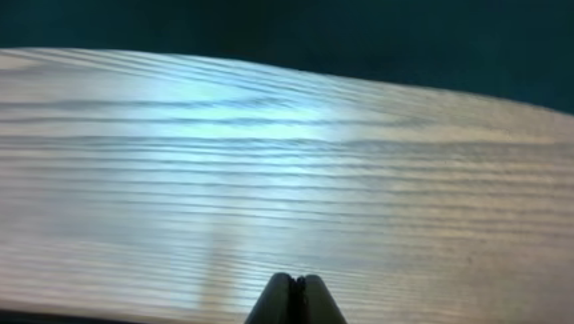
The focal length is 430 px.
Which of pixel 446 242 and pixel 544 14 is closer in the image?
pixel 544 14

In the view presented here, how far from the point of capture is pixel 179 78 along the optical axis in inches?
8.02

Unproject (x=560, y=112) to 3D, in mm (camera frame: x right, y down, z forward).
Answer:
(137, -25, 212)

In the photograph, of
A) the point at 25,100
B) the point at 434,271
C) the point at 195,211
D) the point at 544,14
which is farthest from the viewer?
the point at 434,271

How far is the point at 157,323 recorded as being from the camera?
32.6 cm

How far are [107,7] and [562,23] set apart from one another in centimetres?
19.9

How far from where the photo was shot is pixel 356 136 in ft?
0.728

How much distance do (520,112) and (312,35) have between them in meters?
0.113

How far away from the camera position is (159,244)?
27.4 cm

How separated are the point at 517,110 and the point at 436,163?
1.90 inches

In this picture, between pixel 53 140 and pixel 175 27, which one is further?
pixel 53 140

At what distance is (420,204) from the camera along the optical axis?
25.0 centimetres

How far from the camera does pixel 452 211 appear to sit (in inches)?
9.98

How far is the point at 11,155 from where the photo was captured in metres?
0.233

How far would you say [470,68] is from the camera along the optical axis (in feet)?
0.649

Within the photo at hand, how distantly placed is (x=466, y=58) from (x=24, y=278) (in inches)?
12.03

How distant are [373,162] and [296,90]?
0.060 meters

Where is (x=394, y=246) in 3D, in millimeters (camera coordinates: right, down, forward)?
(68, 52, 272)

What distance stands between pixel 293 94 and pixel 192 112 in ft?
0.169

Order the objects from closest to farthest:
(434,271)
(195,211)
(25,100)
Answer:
(25,100), (195,211), (434,271)

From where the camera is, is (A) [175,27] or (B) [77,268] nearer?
(A) [175,27]

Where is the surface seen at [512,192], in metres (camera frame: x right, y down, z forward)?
(0.129, 0.017, 0.245)

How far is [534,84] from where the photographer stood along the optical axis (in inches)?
7.99
